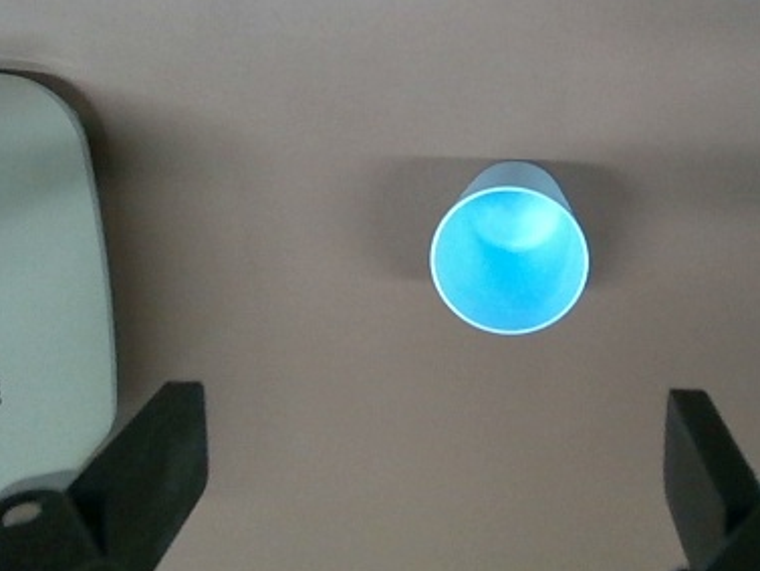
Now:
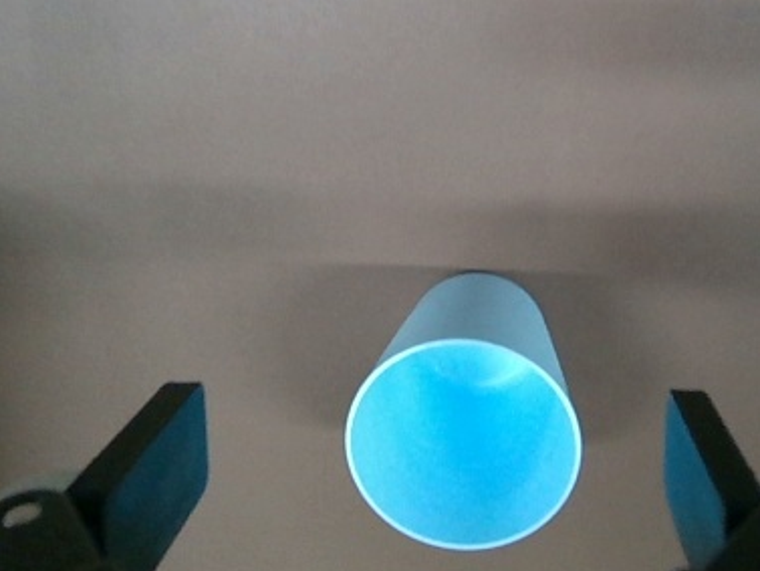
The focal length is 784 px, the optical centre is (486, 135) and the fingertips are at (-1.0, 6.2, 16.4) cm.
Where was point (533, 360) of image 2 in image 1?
[556, 203]
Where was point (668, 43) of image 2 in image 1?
out of view
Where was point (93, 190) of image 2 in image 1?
[236, 102]
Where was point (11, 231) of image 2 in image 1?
[176, 130]
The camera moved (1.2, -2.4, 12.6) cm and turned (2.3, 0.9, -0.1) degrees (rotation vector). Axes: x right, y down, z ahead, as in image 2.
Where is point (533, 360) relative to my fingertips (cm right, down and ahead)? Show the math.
Same point in image 1: (556, 203)
Lens distortion: small
Corrected for the turn = (556, 203) rotated by (-2.3, -0.9, 0.1) degrees = (544, 235)
Shift in y = 235 − 360 = -125 px
Pixels from centre = 235 − 135 = 100 px
Depth = (focal length × move down − pixels from centre × move ahead) / shift = (784 × (-2.4) − 100 × 12.6) / (-125) = (-1881.6 − 1260) / (-125) = -3141.6 / (-125) = 25.1 cm
Right of the camera = (x − centre x) × depth / focal length = (533 − 486) × 25.1 / 784 = 1.5 cm
Down from the camera = (y − centre y) × depth / focal length = (360 − 135) × 25.1 / 784 = 7.2 cm
Offset = (right, down, depth) − fingertips = (1.5, 7.2, 25.1) − (-1.0, 6.2, 16.4) = (2.5, 1.0, 8.7) cm
Would the fingertips close on that exact spot? no
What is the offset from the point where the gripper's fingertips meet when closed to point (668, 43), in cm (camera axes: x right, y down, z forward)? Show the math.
Same point in image 1: out of view, so can't triangulate
Estimated depth ≈ 30.3 cm
Right of the camera = (x − centre x) × depth / focal length = (668 − 486) × 30.3 / 784 = 7.0 cm
Down from the camera = (y − centre y) × depth / focal length = (43 − 135) × 30.3 / 784 = -3.6 cm
Offset = (right, down, depth) − fingertips = (7.0, -3.6, 30.3) − (-1.0, 6.2, 16.4) = (8.0, -9.8, 13.9) cm
Would the fingertips close on that exact spot? no
